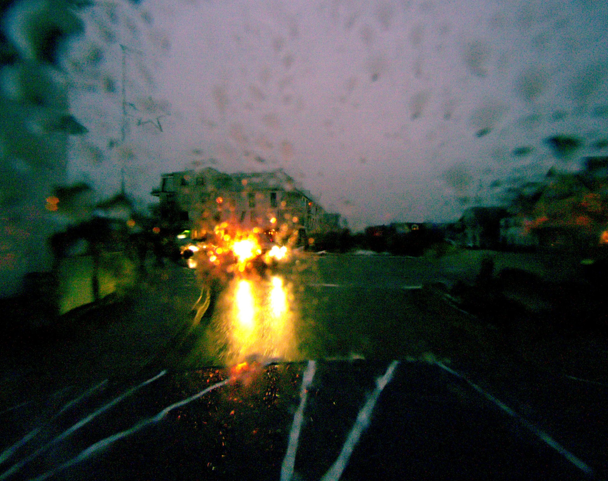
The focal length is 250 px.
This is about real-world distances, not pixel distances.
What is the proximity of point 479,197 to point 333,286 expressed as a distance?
28.9 m

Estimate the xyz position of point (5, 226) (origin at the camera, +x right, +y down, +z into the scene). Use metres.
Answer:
(-5.65, -0.27, 4.89)

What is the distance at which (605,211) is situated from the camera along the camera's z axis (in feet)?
85.0

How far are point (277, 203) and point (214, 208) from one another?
1185 centimetres

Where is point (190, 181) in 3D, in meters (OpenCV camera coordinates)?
(-20.28, -10.60, 44.90)

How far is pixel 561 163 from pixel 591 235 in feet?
35.8

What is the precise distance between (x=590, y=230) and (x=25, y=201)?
149ft

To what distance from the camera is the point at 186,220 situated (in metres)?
45.3

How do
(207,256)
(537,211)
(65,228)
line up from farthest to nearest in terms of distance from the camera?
(537,211) → (207,256) → (65,228)

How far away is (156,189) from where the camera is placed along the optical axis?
47.4m

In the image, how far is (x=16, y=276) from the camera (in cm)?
510

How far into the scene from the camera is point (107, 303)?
515cm

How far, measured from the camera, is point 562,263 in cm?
1220

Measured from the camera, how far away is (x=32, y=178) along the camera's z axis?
17.4 feet

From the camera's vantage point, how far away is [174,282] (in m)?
8.12

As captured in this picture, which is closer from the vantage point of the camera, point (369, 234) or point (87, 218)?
point (87, 218)

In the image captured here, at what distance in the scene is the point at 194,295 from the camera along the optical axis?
260 inches

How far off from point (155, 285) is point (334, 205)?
44.6m

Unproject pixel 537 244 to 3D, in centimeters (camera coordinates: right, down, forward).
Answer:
(3601, 60, 3701)

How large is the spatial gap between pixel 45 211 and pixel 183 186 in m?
43.7

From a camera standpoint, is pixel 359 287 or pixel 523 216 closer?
pixel 359 287

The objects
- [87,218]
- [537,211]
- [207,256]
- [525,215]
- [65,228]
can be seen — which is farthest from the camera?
[525,215]

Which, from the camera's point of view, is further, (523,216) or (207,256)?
(523,216)
